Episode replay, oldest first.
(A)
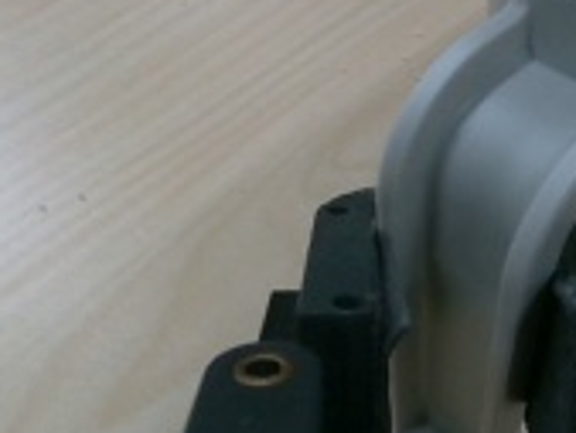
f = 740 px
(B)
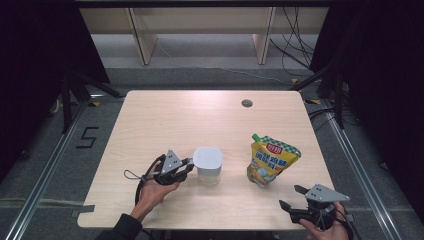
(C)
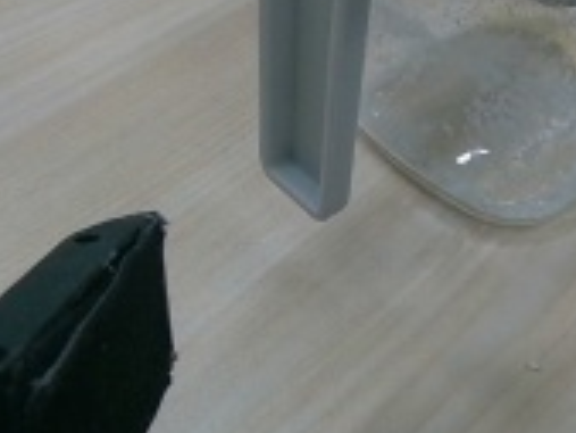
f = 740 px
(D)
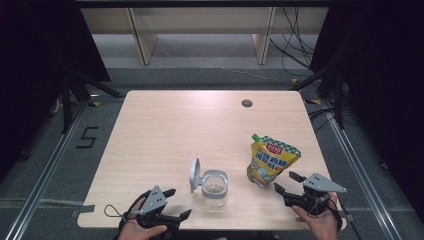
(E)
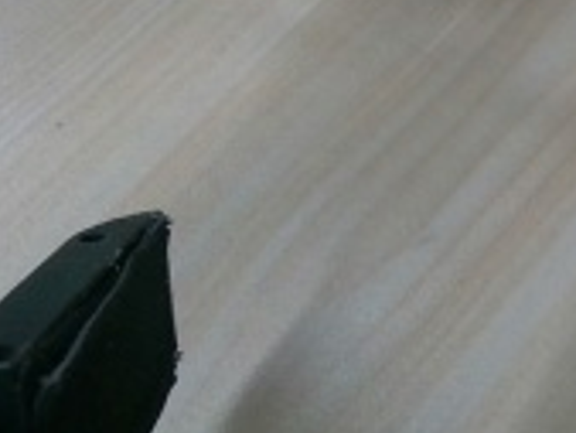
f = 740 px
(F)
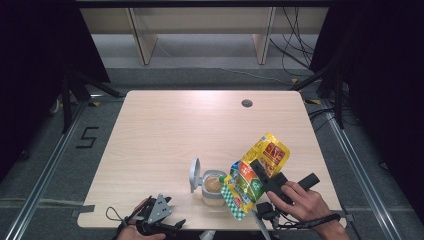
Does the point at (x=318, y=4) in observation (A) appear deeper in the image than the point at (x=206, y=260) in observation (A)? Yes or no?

yes

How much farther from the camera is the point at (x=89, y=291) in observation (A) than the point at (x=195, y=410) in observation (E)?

7.1 centimeters

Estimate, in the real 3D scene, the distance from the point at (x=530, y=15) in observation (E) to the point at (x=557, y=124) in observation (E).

2.7 centimeters

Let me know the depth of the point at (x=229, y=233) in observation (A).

19.5 centimeters

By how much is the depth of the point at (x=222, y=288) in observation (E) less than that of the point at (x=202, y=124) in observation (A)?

9.8 centimeters

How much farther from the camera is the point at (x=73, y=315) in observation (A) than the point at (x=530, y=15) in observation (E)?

4.4 centimeters

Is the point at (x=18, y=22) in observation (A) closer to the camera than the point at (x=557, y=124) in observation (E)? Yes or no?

no

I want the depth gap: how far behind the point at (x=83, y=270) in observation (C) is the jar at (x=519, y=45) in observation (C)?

5.4 centimeters

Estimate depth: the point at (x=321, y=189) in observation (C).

14.9 centimeters

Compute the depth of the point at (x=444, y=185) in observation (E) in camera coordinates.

12.9 centimeters

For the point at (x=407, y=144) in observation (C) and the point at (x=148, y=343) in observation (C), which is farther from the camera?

the point at (x=407, y=144) in observation (C)

